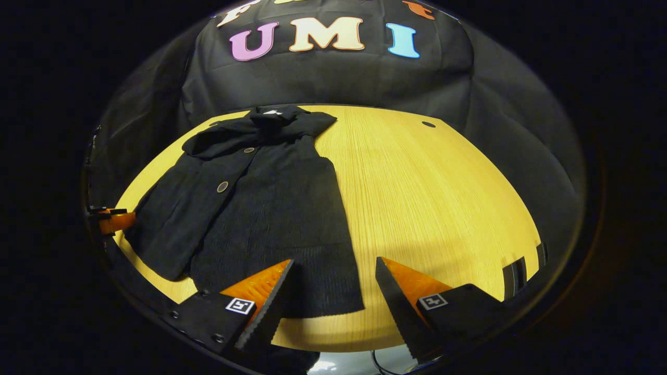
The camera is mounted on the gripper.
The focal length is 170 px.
Operator: what depth is pixel (284, 223) at
Robot: Looks like 18.8 cm.
Operator: Work out how far pixel (437, 136) is from the garment at pixel (260, 209).
Robot: Roughly 52.2 cm in a straight line.
Operator: Is the garment at pixel (260, 209) less than 50 cm away from where the picture was taken? (Y/N)
Robot: Y
Operator: How far off is pixel (414, 255) from whoever took this picture?
Robot: 16.4 cm or so.
Operator: I'd like the distance from the camera to pixel (335, 300).
Robot: Estimated at 13.0 cm.
Operator: What is the depth value of pixel (453, 243)?
Robot: Maybe 17.1 cm.
